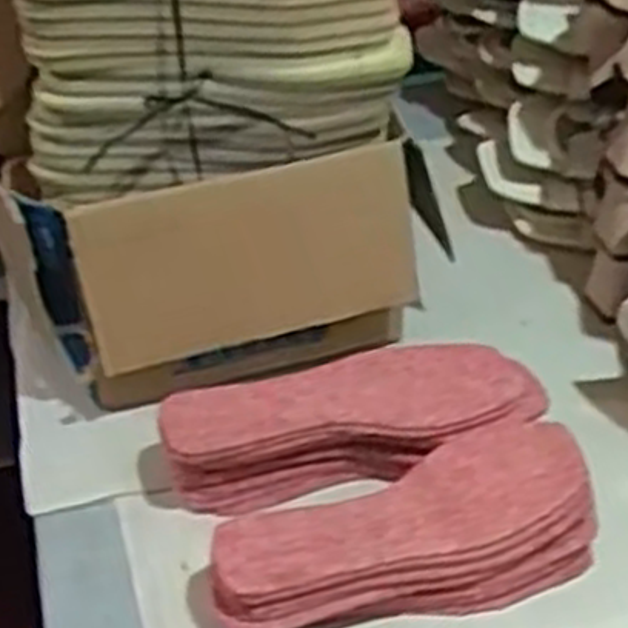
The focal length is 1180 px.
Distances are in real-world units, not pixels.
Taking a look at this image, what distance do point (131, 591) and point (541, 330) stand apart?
412 millimetres

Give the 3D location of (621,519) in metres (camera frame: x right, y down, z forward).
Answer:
(0.208, 0.139, 0.783)

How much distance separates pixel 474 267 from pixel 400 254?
0.472ft

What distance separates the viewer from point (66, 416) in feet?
2.83

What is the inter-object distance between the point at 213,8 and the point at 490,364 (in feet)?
0.97

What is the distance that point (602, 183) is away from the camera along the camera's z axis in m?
0.90

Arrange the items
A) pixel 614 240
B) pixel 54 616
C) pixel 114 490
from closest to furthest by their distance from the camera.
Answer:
1. pixel 54 616
2. pixel 114 490
3. pixel 614 240

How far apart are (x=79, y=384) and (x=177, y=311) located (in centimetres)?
14.3

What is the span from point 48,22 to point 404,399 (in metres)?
0.32

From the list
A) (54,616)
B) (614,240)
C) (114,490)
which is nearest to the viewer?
(54,616)

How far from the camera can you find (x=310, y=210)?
2.731 ft

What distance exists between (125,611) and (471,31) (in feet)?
2.15

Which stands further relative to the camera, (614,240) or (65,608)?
(614,240)

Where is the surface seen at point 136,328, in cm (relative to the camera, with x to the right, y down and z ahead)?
(-14.3, 1.2, 96.4)

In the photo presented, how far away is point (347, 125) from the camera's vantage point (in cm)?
78.9

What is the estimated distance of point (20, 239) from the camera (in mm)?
778

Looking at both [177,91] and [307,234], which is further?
[307,234]

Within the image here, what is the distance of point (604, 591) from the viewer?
2.418 ft

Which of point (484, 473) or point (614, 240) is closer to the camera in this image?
point (484, 473)

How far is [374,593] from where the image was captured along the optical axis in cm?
69.9

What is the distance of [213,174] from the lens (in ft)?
2.61

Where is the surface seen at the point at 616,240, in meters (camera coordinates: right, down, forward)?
(0.233, -0.057, 0.902)

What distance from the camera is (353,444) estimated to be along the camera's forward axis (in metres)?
0.78
